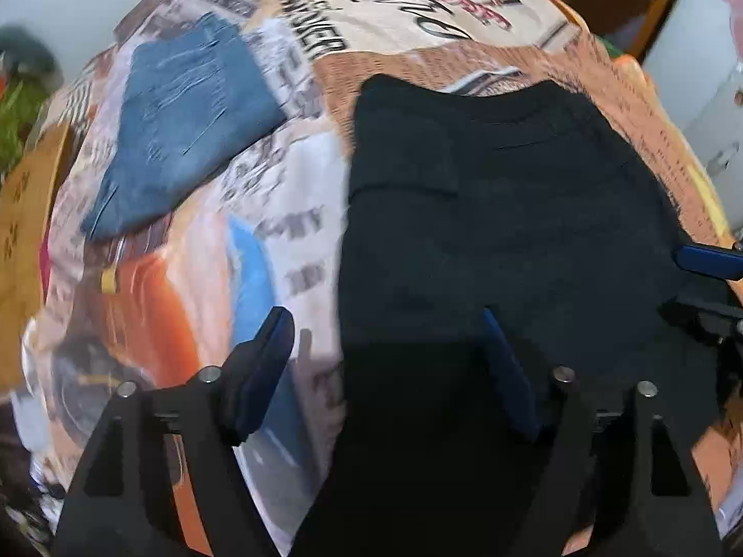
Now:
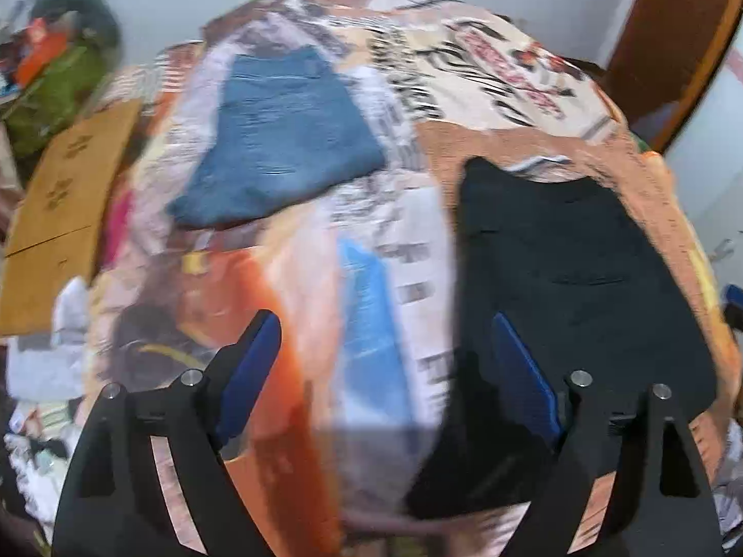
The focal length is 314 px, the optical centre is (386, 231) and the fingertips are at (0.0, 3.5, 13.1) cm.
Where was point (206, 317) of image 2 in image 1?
[126, 336]
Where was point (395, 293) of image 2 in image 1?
[283, 283]
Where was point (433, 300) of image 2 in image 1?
[325, 285]
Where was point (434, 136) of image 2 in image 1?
[337, 71]
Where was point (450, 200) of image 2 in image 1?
[350, 144]
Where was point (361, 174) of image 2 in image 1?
[260, 136]
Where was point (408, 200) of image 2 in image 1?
[294, 156]
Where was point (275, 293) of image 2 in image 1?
[178, 297]
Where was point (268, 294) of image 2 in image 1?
[172, 300]
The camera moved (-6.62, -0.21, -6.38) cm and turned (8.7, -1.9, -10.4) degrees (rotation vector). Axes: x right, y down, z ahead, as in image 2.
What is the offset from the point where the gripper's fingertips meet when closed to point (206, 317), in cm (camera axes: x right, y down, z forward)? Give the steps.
In image 1: (126, 336)
Lens distortion: too large to triangulate
Depth by eye ≈ 24.5 cm
Right of the camera ≈ -16.5 cm
Down from the camera ≈ 7.9 cm
Offset = (right, down, depth) - fingertips = (-16.5, 7.9, 24.5) - (0.0, 3.5, 13.1) = (-16.5, 4.4, 11.4) cm
Is that point where the fingertips would close? no
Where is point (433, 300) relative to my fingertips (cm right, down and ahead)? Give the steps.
In image 1: (325, 285)
Lens distortion: small
Without the rotation = (325, 285) rotated by (-8.7, 1.9, 10.4) degrees = (320, 323)
Parallax in x = 320 - 433 = -113 px
Pixels from centre = 320 - 386 = -66 px
Depth = (focal length · move right - pixels from centre · move ahead) / parallax = (314 · (-6.62) - (-66) · (-6.38)) / (-113) = (-2078.68 - 421.08) / (-113) = -2499.76 / (-113) = 22.1 cm
Right of the camera ≈ 3.4 cm
Down from the camera ≈ 5.0 cm
Offset = (right, down, depth) - fingertips = (3.4, 5.0, 22.1) - (0.0, 3.5, 13.1) = (3.4, 1.5, 9.0) cm
Is that point where the fingertips would close? no
